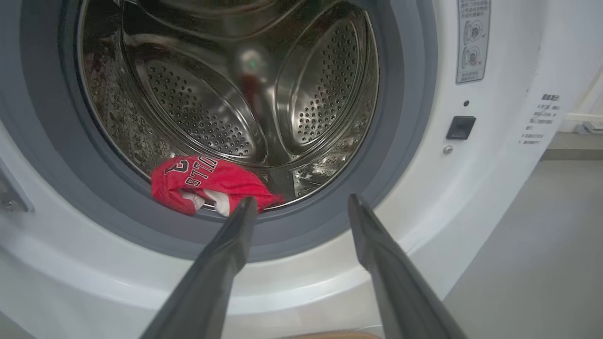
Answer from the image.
1. Which of the washing machine at pixel (494, 198) or the grey pictogram sticker at pixel (473, 40) is the shorter distance from the camera?
the grey pictogram sticker
2. Estimate the camera's range to the red jersey at pixel (207, 181).
approx. 0.276 m
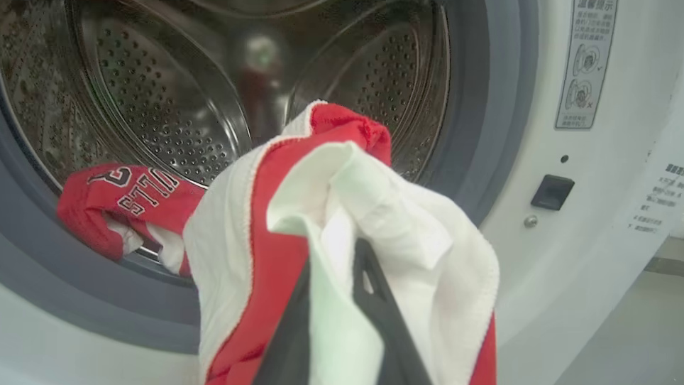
3. Which of pixel (355, 41) or the printed jersey at pixel (124, 199) is the shorter distance from the camera?
the printed jersey at pixel (124, 199)
4. Estimate the camera's range to pixel (146, 234).
approx. 0.257 m
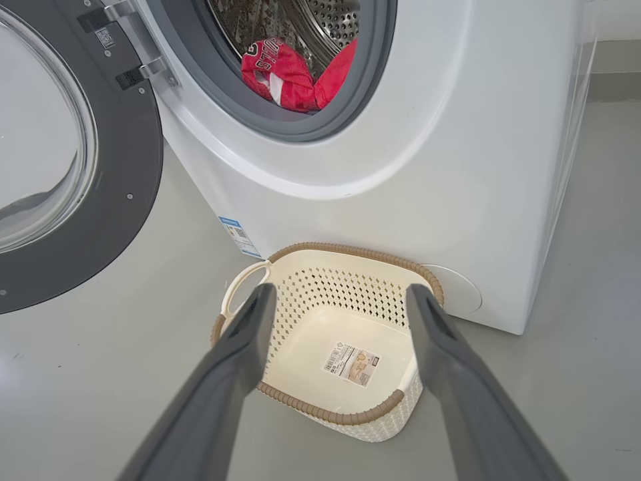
5. Which of pixel (297, 302) or the clothes at pixel (287, 74) is the shorter distance from the camera?
the clothes at pixel (287, 74)
6. Estimate the camera's range to pixel (211, 68).
approx. 0.439 m
